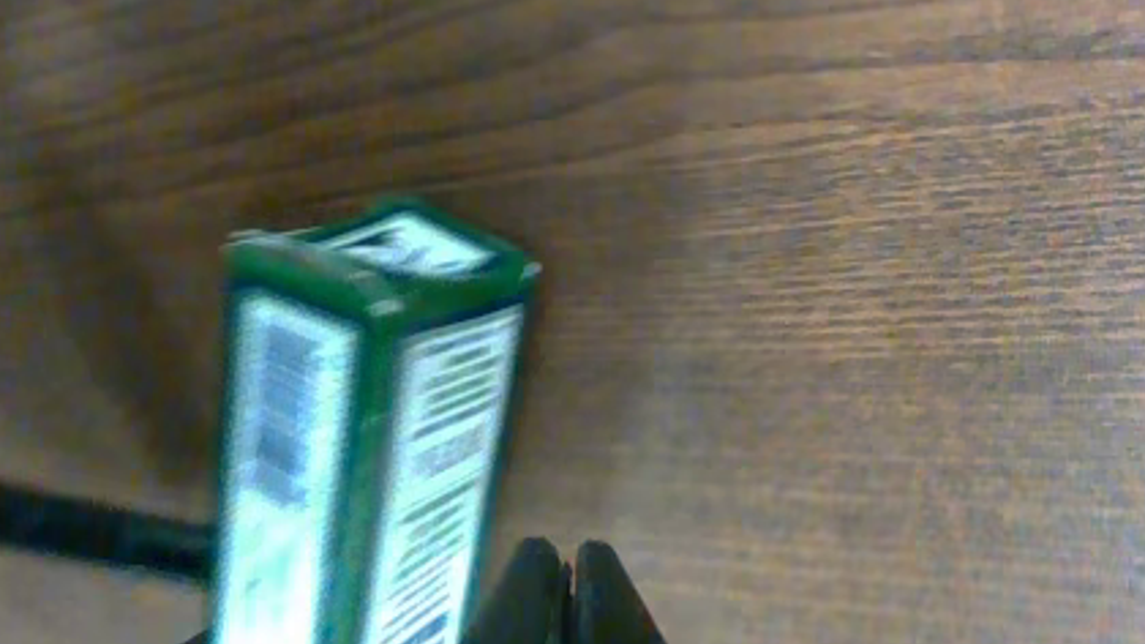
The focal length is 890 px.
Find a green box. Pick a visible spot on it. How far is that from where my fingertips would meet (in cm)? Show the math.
Where the fingertips would meet: pixel (557, 584), depth ≈ 9.5 cm
Green box: pixel (377, 301), depth ≈ 9.3 cm
Forward = object depth - fingertip depth = 9.3 - 9.5 = -0.2 cm
Right of the fingertips ≈ -1.9 cm
Down from the fingertips ≈ -3.0 cm
Straight-line distance = √(forward² + right² + down²) = √((-0.2)² + (-1.9)² + (-3.0)²) = 3.6 cm
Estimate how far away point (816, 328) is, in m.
0.109
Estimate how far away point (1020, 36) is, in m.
0.094
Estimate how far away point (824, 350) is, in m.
0.109
